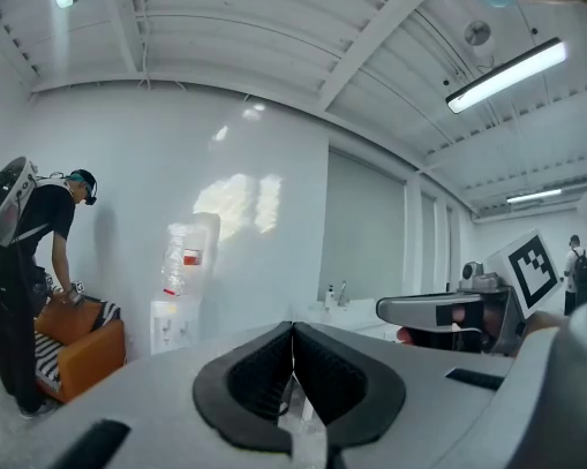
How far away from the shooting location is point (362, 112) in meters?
1.73

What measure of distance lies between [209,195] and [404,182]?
281.6cm

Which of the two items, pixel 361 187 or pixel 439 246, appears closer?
pixel 361 187

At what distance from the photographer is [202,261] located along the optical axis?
42.98 inches

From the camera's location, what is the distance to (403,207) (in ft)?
7.83

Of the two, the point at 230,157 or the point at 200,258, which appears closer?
the point at 200,258

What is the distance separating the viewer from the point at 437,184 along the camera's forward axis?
106.52 inches

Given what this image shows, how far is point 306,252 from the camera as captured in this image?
1.54m

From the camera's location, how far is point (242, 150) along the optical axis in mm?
1445

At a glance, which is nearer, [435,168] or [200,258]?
[200,258]

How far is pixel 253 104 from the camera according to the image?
1.53m

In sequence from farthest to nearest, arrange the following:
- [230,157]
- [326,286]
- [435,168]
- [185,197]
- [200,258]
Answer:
[435,168], [326,286], [230,157], [185,197], [200,258]

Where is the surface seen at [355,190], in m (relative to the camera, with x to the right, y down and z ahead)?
(0.759, -0.537, 2.023)

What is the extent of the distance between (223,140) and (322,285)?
1661 millimetres

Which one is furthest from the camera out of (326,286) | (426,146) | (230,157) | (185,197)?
(426,146)

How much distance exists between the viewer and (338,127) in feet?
6.13

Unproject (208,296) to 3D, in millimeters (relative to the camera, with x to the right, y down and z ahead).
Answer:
(-655, 479, 1211)

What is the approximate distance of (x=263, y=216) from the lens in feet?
4.74

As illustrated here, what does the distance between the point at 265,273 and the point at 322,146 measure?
1434 mm

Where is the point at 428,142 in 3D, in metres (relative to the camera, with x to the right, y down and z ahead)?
(1.915, -1.316, 1.942)

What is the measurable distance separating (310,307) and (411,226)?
2006 millimetres

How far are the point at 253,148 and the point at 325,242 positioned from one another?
3.779 feet

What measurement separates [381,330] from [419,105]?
2.31 metres
